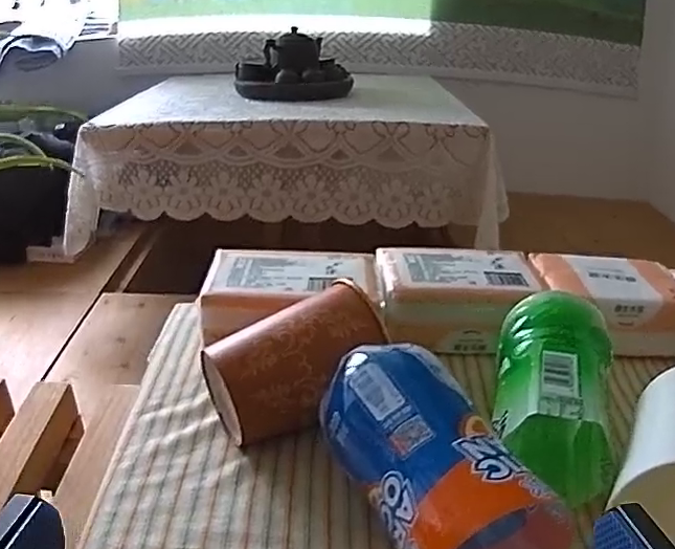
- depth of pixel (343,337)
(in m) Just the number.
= 0.32
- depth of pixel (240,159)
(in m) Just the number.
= 1.07
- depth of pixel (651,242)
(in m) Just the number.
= 1.52
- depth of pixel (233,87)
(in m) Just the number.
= 1.40
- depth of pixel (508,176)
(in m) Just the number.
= 1.81
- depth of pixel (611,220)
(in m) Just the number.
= 1.66
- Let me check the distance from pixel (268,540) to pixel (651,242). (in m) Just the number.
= 1.52
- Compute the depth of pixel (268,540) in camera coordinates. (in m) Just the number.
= 0.27
